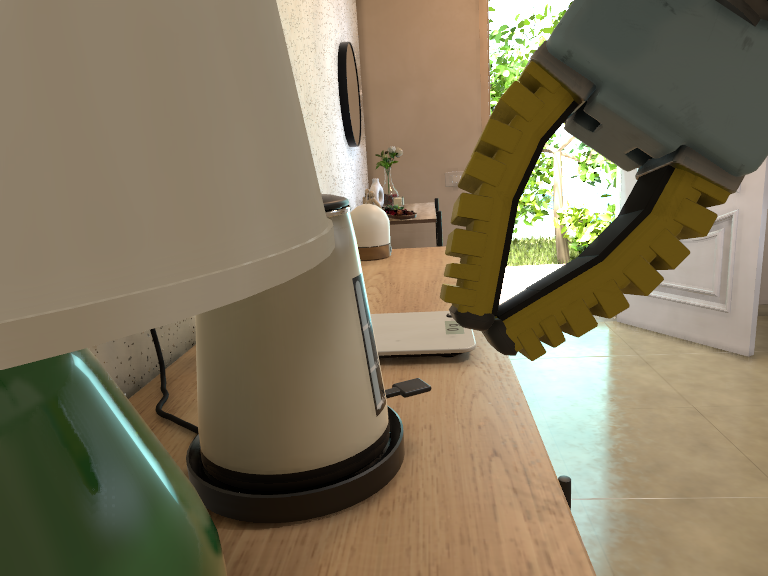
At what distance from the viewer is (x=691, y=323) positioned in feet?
9.51

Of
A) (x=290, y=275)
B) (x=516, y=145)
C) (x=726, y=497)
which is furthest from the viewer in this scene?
(x=726, y=497)

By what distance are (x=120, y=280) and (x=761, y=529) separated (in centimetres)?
189.1

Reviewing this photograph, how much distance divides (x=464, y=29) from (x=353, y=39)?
0.64 m

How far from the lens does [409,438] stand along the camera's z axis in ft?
1.64

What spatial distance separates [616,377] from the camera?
2.55 metres

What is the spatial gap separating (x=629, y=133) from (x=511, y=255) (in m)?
5.73

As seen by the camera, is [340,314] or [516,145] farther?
[340,314]

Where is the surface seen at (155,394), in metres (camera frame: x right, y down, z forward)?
(-0.262, 0.122, 0.635)

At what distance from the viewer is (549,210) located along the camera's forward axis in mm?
15178

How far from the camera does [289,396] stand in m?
0.39

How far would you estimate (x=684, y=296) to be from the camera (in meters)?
2.92

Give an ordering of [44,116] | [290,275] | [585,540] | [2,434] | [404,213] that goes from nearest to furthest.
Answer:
1. [44,116]
2. [290,275]
3. [2,434]
4. [585,540]
5. [404,213]

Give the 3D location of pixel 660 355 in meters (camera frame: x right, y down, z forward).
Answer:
(1.383, 0.338, 2.774)

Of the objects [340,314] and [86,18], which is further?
[340,314]

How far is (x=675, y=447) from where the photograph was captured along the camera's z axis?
76.28 inches

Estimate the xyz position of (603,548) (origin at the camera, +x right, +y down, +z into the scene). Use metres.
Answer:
(0.584, 0.693, 1.476)

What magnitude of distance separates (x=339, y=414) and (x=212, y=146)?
0.31 meters

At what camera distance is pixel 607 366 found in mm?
2680

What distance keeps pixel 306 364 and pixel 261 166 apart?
27.1 cm

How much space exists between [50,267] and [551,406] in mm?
2391

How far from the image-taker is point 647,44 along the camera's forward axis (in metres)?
0.18

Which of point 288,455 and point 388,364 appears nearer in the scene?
point 288,455
